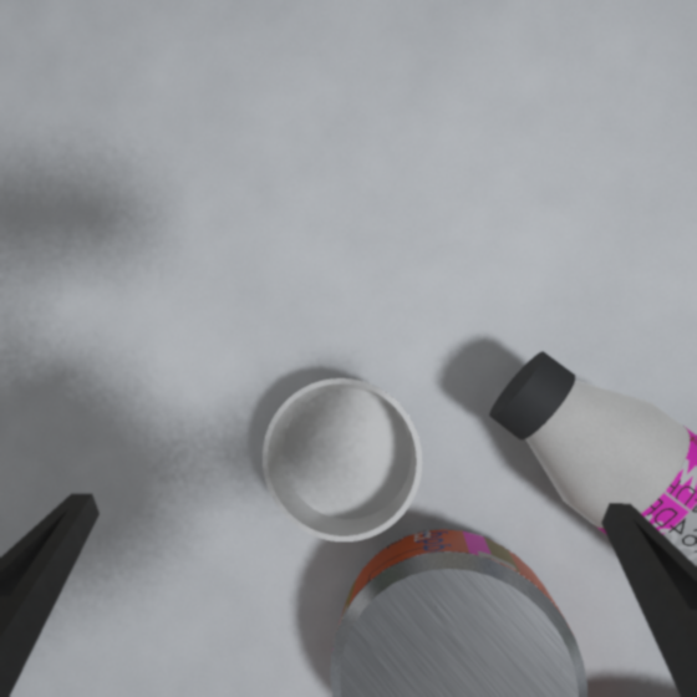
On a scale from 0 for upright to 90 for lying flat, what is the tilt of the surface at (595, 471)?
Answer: Around 57 degrees.
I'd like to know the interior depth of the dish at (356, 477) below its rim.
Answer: Around 1.5 cm.
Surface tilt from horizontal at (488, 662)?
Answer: Around 0 degrees.
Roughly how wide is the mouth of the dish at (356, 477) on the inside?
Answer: Around 5.7 cm.
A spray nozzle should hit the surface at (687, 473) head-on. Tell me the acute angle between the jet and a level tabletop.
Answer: Around 71 degrees.
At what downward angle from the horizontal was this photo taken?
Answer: Around 82 degrees.
